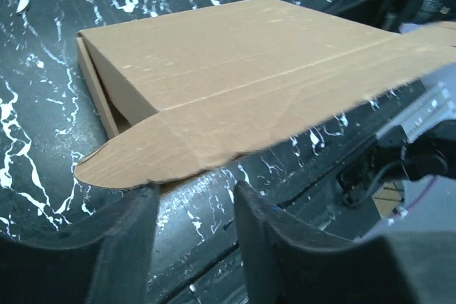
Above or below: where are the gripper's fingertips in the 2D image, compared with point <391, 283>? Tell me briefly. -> The gripper's fingertips appear above point <391, 283> in the 2D image.
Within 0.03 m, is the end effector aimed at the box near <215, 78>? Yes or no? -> Yes.
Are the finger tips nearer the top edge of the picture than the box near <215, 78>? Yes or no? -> No.
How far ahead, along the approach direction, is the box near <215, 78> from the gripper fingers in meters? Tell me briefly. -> 0.082 m ahead.
